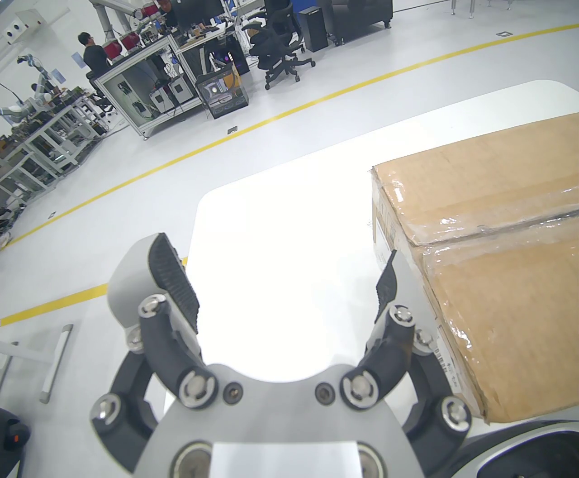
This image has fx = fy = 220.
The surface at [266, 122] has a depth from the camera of 2.16 m.
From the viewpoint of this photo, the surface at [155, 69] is 2.82 m away.
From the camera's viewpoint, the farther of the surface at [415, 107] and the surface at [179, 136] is the surface at [179, 136].
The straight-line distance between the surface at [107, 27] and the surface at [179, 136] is 1.61 m.
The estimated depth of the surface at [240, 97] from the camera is 2.56 m.
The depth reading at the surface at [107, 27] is 2.36 m.
